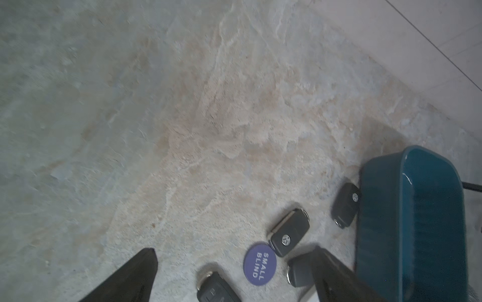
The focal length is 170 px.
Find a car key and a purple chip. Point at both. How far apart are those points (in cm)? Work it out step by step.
Car key: at (288, 232), depth ≈ 22.3 cm
Purple chip: at (260, 258), depth ≈ 21.8 cm
Offset across the image ≈ 4.9 cm
Depth offset = 22.3 - 21.8 = 0.5 cm
Straight-line distance = √(offset across the image² + depth offset²) = √(4.9² + 0.5²) = 4.9 cm
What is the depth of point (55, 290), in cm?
15.3
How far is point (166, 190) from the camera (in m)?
0.193
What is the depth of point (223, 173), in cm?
21.8
